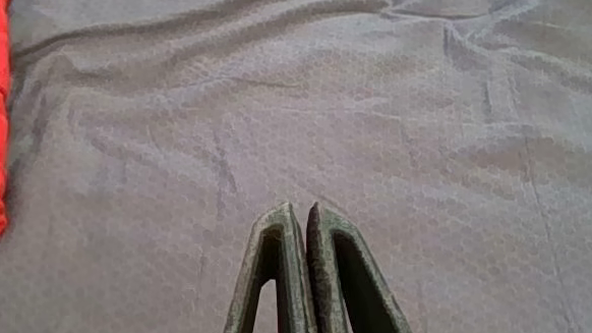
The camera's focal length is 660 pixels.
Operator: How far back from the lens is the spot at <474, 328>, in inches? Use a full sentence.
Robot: Seen from the camera, the spot at <474, 328> lies at a depth of 14.0 in.
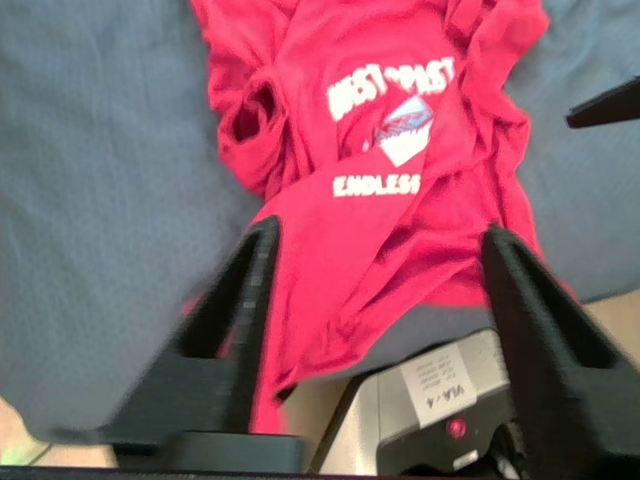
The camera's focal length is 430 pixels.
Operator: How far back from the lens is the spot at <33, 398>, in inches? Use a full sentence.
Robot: Seen from the camera, the spot at <33, 398> lies at a depth of 12.1 in.
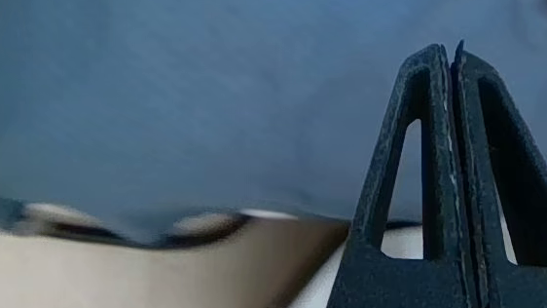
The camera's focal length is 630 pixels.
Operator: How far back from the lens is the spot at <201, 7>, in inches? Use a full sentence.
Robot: Seen from the camera, the spot at <201, 7> lies at a depth of 13.7 in.
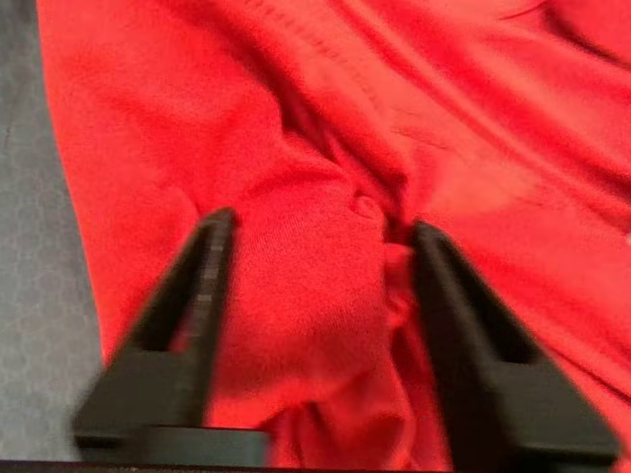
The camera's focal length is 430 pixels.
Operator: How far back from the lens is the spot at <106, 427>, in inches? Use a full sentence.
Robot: Seen from the camera, the spot at <106, 427> lies at a depth of 2.4 in.
